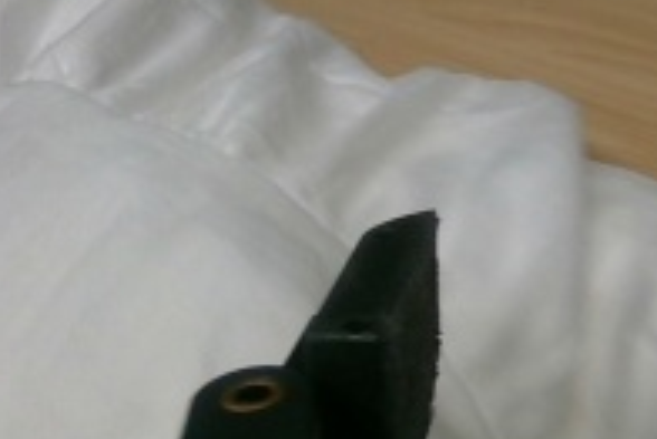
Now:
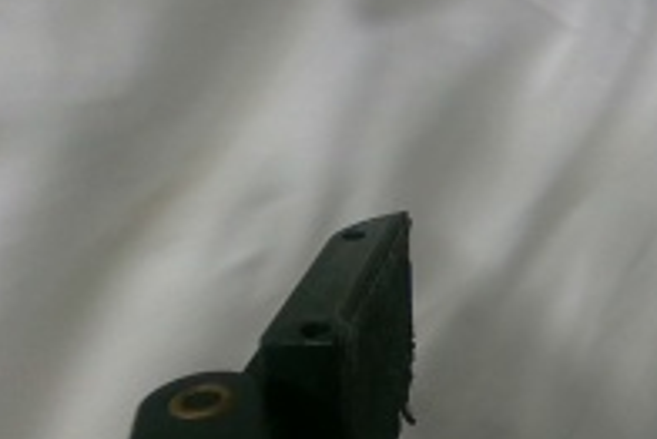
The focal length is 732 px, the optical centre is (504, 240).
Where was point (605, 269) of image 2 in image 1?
hidden
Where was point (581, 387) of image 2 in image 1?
hidden
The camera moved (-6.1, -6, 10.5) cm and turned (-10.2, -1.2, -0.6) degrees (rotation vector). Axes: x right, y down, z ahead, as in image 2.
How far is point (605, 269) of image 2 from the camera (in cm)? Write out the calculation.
Match in image 1: hidden, so can't triangulate
Estimated depth ≈ 17.5 cm
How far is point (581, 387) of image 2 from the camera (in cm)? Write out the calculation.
Match in image 1: hidden, so can't triangulate
Estimated depth ≈ 16.0 cm
